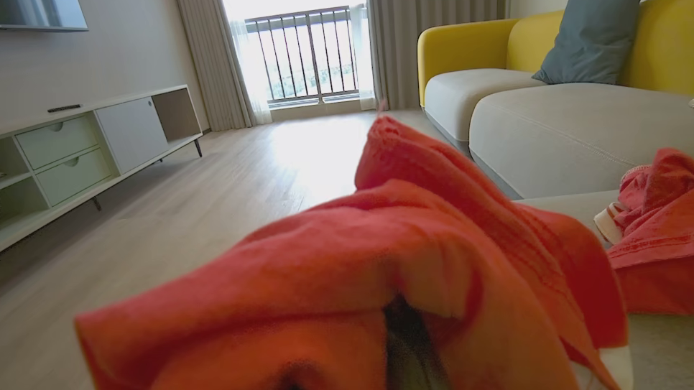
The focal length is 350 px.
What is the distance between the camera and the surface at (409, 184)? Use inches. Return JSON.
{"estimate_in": 3.5}
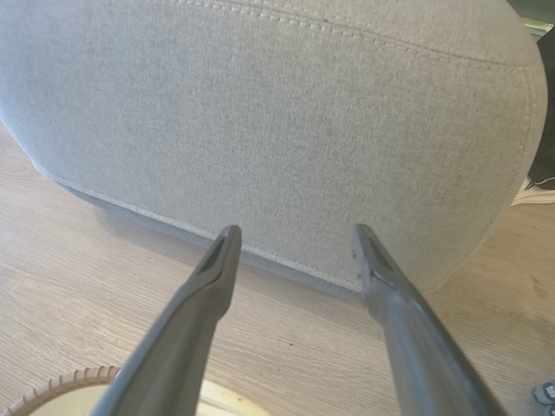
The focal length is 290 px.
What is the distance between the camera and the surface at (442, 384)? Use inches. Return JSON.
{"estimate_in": 2.1}
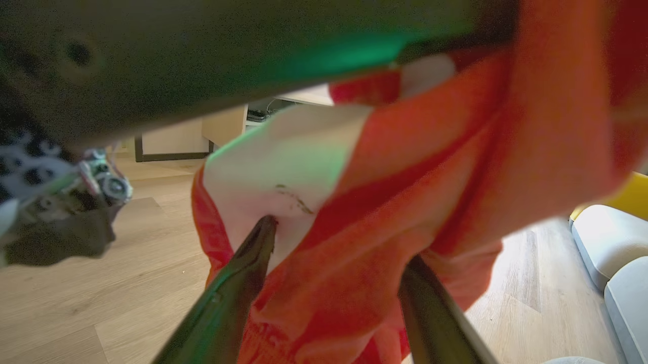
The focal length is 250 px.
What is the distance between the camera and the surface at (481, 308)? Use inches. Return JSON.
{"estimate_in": 35.4}
